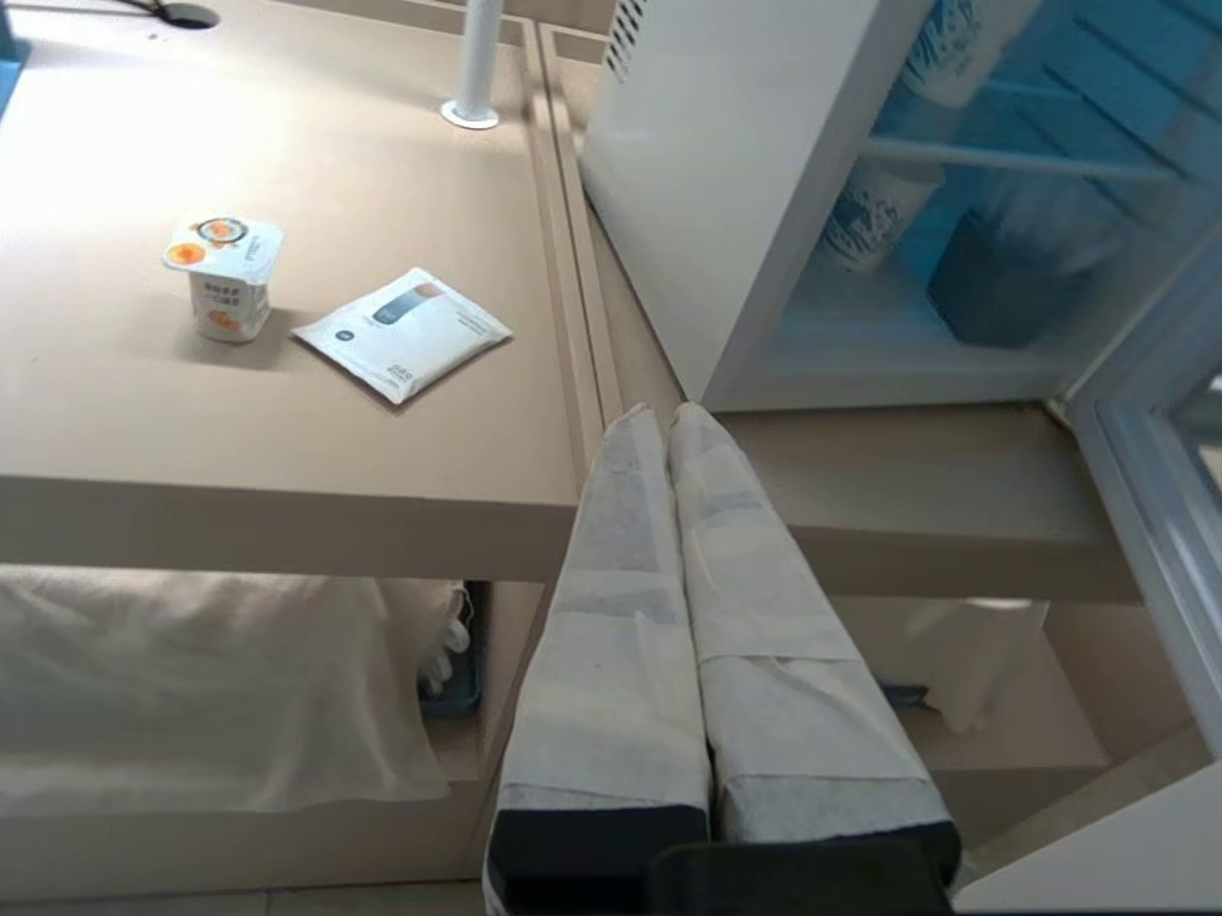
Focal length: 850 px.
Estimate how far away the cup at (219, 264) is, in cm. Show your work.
Real size ~ 7.8 cm
Opposite edges: (208, 337), (227, 217)
Apparent size = sqrt((227 - 208)**2 + (337 - 217)**2) = 121 px
Depth = focal length * real size / apparent size = 850 * 7.8 / 121 = 54.8 cm
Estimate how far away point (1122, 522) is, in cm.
61.4
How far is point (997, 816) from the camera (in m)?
1.249
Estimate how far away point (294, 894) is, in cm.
106.5
